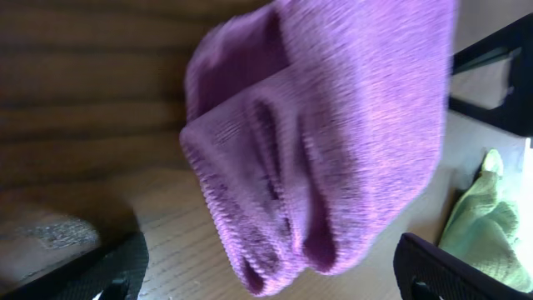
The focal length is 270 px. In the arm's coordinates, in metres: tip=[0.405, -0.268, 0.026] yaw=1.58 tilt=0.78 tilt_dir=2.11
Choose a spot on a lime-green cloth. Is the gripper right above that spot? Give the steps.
Lime-green cloth: at (478, 240)
Where the gripper would land: (236, 230)
Gap right in the image ≈ 0.304 m
Gap up in the image ≈ -0.082 m
Image right, in the arm's axes = (cos(yaw), sin(yaw)) = (cos(1.58), sin(1.58)) = (-0.009, 1.000)
Image up, in the arm's axes = (-sin(yaw), cos(yaw)) = (-1.000, -0.009)
Move = gap right × image right + gap up × image up = 0.304 × (-0.009, 1.000) + (-0.082) × (-1.000, -0.009) = (0.079, 0.305) m
Target = tip + move = (0.405, -0.268) + (0.079, 0.305) = (0.484, 0.037) m
Length of the move = √(0.079² + 0.305²) = 0.315 m
Lined up (within 0.02 m)? 0.315 ≥ 0.02, so no
